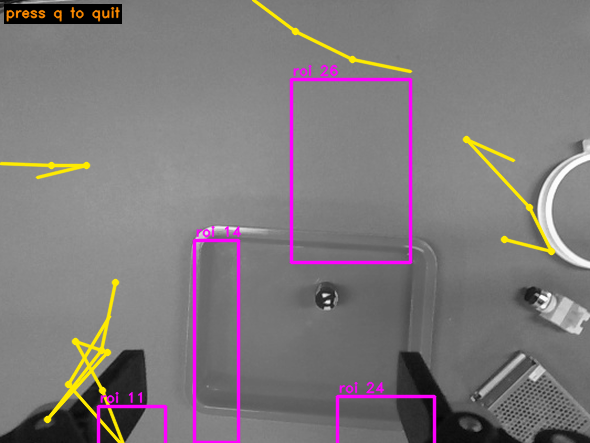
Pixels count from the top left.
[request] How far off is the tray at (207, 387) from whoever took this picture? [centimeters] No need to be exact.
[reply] 62cm
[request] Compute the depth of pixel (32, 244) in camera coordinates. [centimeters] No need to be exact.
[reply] 63cm
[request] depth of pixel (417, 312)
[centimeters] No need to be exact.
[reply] 59cm
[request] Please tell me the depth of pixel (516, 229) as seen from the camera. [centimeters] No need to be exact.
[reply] 60cm
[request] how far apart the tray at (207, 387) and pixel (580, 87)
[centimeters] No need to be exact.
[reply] 68cm
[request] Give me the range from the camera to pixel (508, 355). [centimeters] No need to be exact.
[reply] 60cm
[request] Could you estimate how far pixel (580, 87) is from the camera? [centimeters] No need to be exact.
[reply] 59cm
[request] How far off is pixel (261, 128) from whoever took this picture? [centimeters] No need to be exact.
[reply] 61cm
